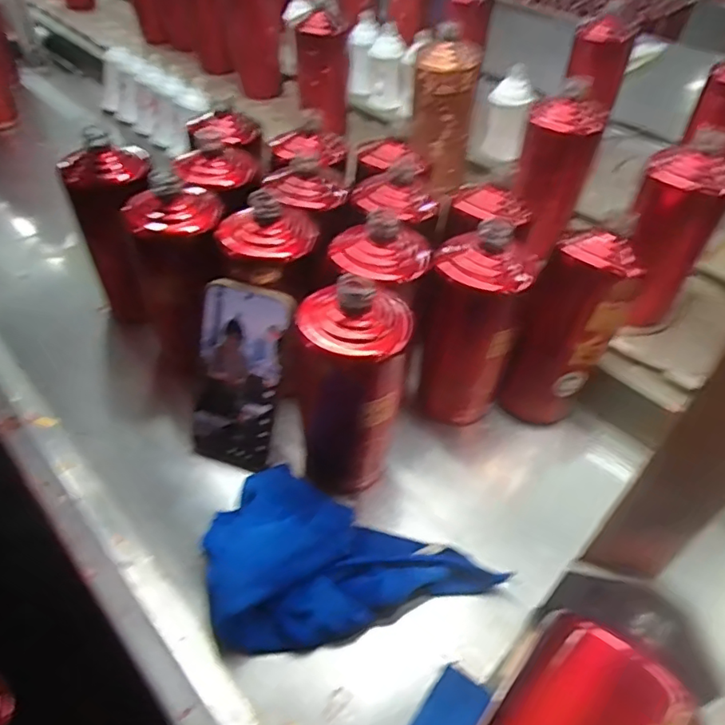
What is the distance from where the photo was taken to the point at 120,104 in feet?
2.841

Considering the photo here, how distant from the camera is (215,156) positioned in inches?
20.25

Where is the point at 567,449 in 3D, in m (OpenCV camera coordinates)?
(0.195, 0.082, 0.531)

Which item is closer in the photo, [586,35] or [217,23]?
[586,35]

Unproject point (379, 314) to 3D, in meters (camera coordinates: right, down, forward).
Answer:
(0.012, -0.033, 0.385)

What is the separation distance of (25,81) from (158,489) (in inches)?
29.06

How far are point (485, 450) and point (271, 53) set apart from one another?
0.718 m

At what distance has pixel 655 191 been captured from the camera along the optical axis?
508mm

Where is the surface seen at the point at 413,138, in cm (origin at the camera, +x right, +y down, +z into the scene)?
(6.4, -28.3, 70.7)

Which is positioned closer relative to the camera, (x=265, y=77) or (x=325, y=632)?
(x=325, y=632)

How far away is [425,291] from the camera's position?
1.477 feet

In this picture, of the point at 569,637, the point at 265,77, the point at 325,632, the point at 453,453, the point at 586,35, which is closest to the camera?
the point at 569,637

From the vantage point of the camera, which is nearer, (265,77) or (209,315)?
(209,315)

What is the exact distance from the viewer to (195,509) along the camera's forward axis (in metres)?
0.459

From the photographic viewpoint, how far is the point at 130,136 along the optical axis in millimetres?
844

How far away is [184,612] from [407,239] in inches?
12.73

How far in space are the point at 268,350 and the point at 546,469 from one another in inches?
10.91

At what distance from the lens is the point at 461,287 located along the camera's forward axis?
445 millimetres

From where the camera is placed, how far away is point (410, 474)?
49.5 centimetres

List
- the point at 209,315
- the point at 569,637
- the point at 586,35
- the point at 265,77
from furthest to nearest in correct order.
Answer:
the point at 265,77 > the point at 586,35 > the point at 209,315 > the point at 569,637

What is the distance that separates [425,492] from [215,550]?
7.28 inches

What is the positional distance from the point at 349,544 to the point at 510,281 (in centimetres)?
24.3

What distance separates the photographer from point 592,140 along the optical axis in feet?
1.893
